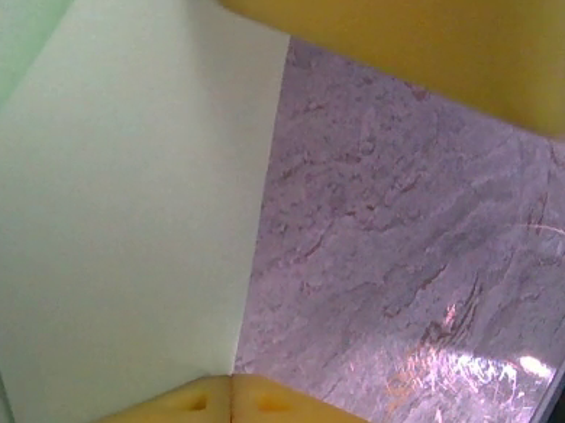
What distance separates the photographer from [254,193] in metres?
0.092

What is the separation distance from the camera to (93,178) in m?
0.068

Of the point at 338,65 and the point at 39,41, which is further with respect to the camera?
the point at 338,65

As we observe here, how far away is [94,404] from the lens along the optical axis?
75mm

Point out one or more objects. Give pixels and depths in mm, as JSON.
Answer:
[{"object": "folded paper", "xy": [112, 236], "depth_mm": 72}]

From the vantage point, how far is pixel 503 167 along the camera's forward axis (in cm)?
17.2

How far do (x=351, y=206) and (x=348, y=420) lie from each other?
0.050 m

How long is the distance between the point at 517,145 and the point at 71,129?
14.8 centimetres

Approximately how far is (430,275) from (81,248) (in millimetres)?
101

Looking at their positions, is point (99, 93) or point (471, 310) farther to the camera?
point (471, 310)

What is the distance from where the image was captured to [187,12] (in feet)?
0.243

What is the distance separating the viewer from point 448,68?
48mm

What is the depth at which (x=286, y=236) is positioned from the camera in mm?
103

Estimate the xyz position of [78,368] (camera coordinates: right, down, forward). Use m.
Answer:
(-0.026, 0.020, 0.072)

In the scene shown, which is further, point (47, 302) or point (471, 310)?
point (471, 310)

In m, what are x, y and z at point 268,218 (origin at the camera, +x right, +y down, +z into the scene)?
(-0.003, 0.001, 0.099)

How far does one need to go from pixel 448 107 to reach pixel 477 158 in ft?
0.074

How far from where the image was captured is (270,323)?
0.104m
